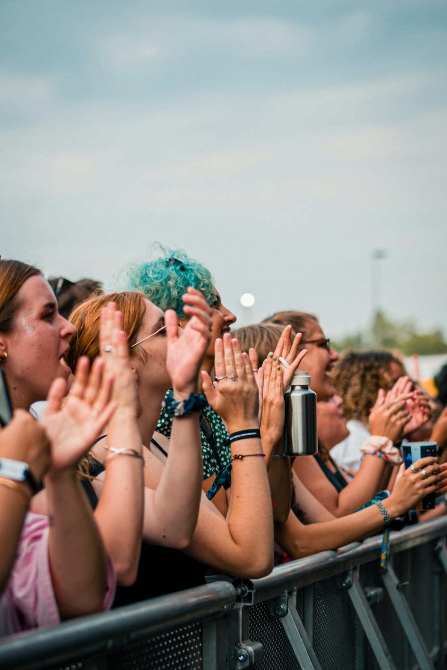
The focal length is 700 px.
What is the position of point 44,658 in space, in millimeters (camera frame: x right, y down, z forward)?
(-368, 666, 1437)

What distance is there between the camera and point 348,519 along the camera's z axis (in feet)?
10.0

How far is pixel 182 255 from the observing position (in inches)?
131

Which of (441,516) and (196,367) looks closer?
(196,367)

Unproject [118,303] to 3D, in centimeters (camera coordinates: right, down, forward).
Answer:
(-38, -11, 253)

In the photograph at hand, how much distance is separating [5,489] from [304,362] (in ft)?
8.96

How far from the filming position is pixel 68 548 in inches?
60.0

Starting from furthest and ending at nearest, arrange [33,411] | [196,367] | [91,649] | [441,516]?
[441,516] → [33,411] → [196,367] → [91,649]

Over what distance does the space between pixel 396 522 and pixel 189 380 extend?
184cm

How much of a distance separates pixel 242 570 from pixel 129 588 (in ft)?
1.18

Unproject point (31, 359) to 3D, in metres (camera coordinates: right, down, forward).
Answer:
(-0.57, 0.07, 2.08)

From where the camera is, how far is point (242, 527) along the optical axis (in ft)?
7.07

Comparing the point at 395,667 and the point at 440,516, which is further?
the point at 440,516

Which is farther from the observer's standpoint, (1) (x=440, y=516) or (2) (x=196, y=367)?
(1) (x=440, y=516)

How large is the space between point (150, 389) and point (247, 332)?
1273 millimetres

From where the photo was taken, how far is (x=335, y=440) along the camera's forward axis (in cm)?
457

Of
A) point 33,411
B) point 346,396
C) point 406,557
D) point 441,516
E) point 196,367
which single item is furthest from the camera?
point 346,396

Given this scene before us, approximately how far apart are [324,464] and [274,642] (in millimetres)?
1472

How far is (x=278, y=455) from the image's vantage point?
272 centimetres

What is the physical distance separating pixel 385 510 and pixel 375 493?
1.63 ft

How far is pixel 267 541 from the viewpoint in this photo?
217cm

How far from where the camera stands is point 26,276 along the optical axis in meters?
2.15

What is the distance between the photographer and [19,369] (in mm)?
2070
